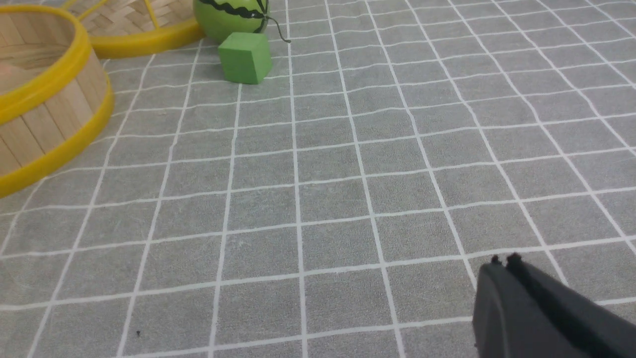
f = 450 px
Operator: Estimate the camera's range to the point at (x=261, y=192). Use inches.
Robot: 12.8 in
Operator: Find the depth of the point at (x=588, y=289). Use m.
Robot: 0.252 m
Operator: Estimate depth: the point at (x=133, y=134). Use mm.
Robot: 385 mm
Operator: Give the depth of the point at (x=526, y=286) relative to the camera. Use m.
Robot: 0.096 m
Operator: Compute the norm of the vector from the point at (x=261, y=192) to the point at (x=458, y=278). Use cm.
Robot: 14.7 cm
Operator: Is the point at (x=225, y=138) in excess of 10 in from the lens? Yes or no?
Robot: yes
